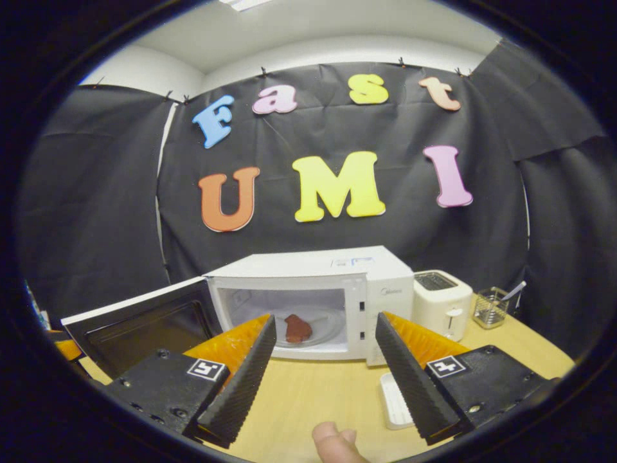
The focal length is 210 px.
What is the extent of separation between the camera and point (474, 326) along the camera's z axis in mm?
375

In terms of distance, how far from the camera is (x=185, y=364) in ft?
0.201

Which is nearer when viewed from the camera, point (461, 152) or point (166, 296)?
point (166, 296)

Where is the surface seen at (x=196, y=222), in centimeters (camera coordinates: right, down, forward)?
(-49.6, -4.6, 82.5)

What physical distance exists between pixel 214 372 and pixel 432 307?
42.5cm

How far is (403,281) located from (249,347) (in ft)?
0.904

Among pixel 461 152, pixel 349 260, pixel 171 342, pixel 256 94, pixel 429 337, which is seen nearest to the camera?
pixel 429 337

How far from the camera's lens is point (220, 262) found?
0.832 m

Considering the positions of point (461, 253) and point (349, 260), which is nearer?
point (349, 260)

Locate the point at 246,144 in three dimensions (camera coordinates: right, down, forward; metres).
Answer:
(-0.288, -0.454, 0.847)

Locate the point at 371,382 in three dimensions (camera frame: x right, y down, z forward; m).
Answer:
(0.120, 0.336, 0.286)

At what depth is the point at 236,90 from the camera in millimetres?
842

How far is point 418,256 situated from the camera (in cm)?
71.7

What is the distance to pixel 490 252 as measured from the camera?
0.625 metres

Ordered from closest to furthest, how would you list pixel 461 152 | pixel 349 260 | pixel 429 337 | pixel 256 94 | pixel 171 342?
pixel 429 337 < pixel 171 342 < pixel 349 260 < pixel 461 152 < pixel 256 94

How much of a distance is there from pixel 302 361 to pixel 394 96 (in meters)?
1.226

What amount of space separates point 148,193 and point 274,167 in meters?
0.651

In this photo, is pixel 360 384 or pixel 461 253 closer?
pixel 360 384

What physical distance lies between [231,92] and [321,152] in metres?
0.700

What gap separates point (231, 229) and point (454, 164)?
1.000m

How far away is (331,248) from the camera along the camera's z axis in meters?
0.796

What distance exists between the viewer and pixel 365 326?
0.342m

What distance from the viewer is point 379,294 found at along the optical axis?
306mm
